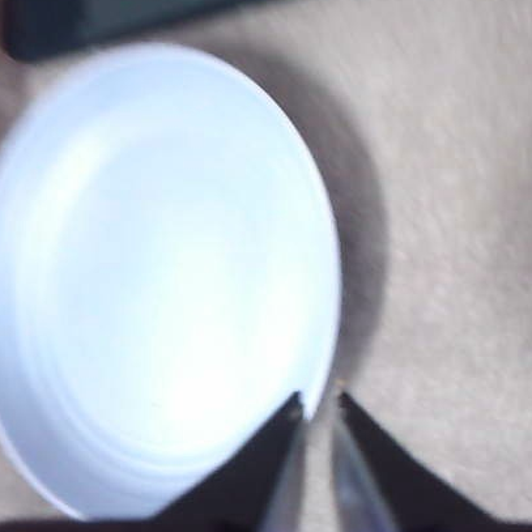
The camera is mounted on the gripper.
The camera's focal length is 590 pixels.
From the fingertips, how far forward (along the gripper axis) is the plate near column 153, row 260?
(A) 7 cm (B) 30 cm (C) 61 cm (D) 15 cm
(D)
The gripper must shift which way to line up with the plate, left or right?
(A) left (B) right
(A)
